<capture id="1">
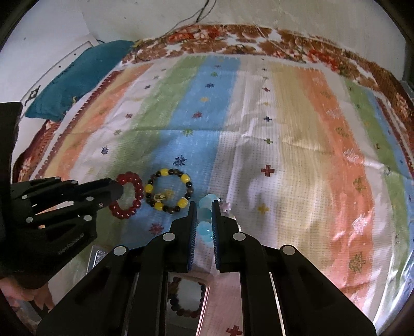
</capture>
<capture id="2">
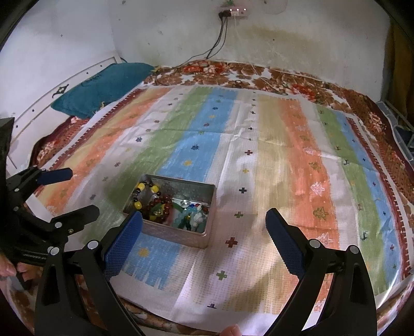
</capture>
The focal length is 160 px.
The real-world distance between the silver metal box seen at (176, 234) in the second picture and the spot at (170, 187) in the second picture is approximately 10.0 cm.
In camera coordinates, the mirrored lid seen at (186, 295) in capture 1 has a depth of 15.3 cm.
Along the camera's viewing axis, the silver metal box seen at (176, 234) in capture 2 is 22.1 cm out.
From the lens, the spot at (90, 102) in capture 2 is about 62.3 cm away.
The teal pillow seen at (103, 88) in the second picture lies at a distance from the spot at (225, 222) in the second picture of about 91.2 cm.
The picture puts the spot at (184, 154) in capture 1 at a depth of 27.2 cm.
